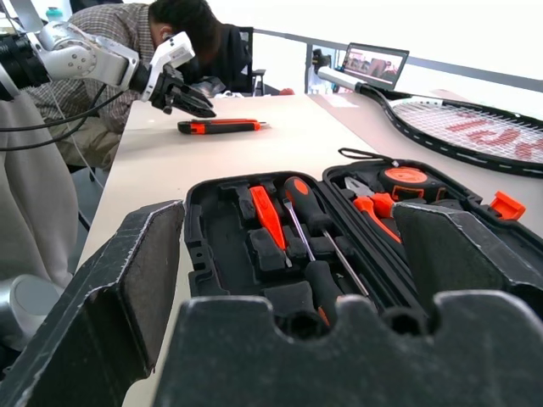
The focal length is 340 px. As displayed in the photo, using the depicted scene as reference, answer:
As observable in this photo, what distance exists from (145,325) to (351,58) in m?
1.233

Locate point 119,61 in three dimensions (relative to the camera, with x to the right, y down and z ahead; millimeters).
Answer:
(-203, -192, 453)

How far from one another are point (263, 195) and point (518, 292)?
11.50 inches

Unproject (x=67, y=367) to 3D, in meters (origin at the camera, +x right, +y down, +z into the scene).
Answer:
(-0.032, 0.027, 0.053)

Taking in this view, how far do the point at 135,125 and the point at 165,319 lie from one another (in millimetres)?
567

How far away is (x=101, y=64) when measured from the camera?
0.443 metres

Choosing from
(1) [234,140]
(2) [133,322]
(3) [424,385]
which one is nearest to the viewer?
(3) [424,385]

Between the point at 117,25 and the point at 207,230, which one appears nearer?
the point at 207,230

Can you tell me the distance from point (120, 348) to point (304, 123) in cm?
59.1

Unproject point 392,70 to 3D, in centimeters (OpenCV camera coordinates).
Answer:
(36.9, -38.9, 98.8)

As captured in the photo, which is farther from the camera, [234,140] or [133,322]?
[234,140]

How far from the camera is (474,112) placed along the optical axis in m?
0.670

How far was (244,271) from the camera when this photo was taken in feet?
0.890

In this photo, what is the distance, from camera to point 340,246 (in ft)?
0.925

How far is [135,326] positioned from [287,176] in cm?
32.3

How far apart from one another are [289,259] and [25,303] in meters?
0.327

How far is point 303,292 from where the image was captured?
23.4 centimetres

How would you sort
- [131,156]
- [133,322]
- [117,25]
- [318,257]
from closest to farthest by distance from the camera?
[133,322], [318,257], [131,156], [117,25]

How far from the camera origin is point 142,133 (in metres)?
0.552

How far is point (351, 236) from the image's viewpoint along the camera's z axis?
0.289 m

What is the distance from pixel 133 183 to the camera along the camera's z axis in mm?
408

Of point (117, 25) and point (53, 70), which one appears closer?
point (53, 70)

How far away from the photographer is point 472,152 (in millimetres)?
478
